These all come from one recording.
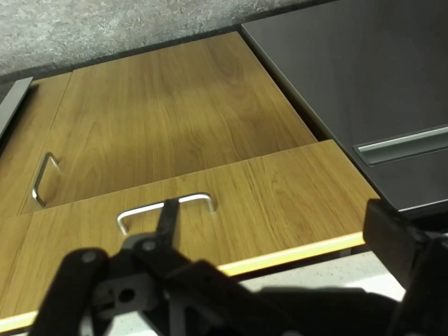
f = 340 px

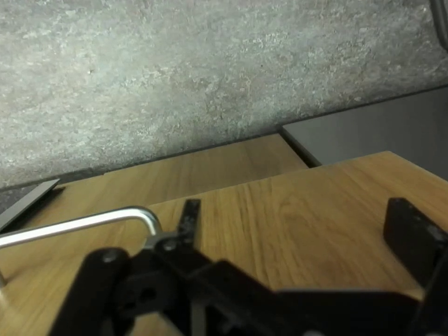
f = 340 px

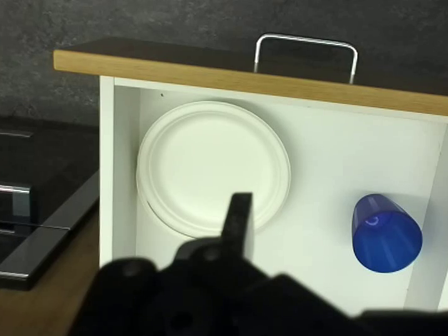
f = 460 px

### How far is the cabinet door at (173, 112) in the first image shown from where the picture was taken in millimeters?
Approx. 612 millimeters

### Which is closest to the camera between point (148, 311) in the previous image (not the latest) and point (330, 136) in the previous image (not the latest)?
Point (148, 311) in the previous image (not the latest)

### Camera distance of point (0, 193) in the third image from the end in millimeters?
Approx. 513 millimeters

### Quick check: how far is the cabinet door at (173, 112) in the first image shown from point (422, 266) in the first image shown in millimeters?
Approx. 548 millimeters

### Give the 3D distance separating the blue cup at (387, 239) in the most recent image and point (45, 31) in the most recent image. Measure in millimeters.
Approx. 1123 millimeters

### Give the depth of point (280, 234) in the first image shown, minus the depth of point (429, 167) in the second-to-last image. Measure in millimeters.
-114 millimeters

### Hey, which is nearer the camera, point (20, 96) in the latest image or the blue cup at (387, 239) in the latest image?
The blue cup at (387, 239) in the latest image

